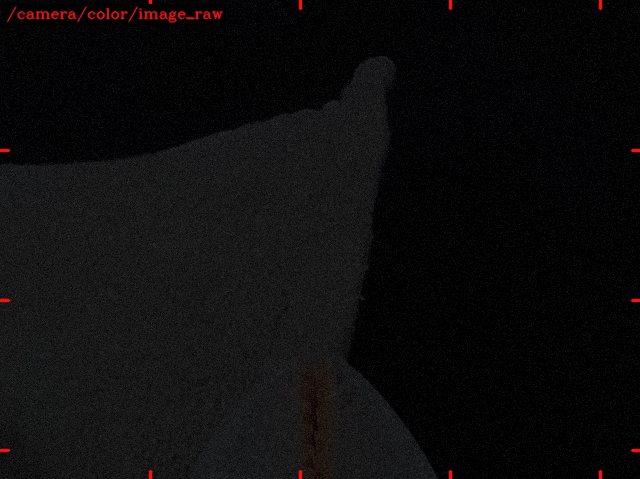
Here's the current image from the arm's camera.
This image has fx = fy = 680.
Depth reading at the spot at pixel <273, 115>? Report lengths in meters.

0.246

